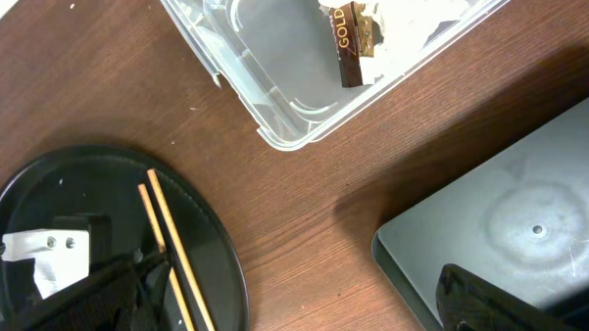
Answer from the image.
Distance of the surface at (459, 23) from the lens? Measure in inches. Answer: Maybe 10.0 in.
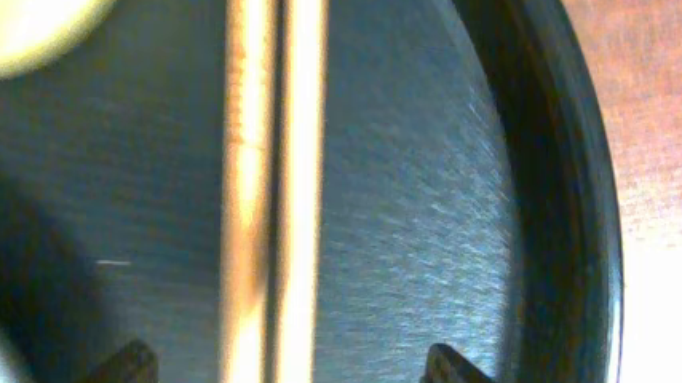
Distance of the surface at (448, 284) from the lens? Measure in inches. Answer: Maybe 5.8 in.
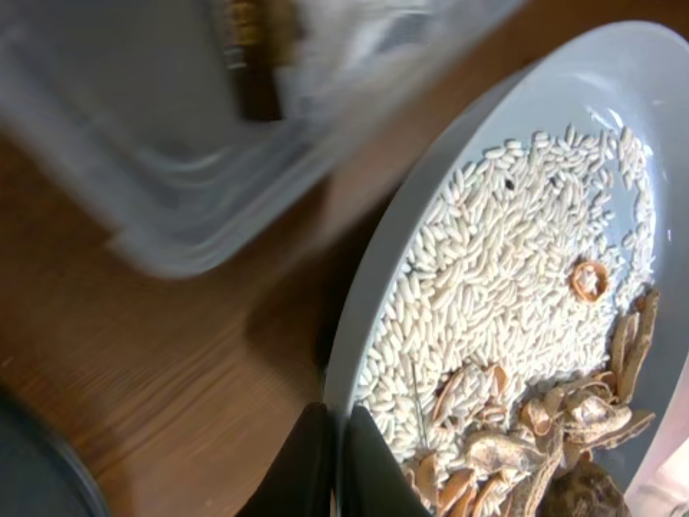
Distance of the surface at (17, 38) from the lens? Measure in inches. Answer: Maybe 7.9 in.
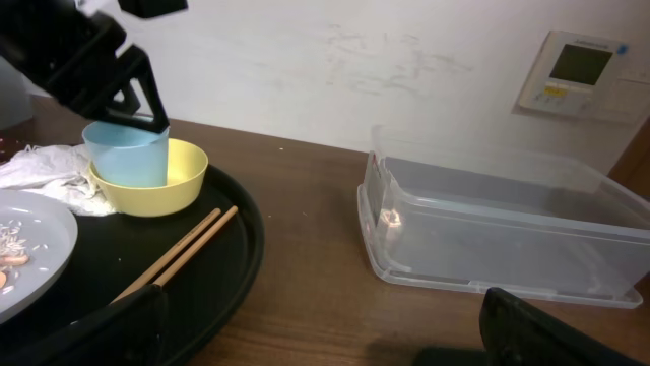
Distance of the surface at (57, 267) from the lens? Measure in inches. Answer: Maybe 10.5 in.
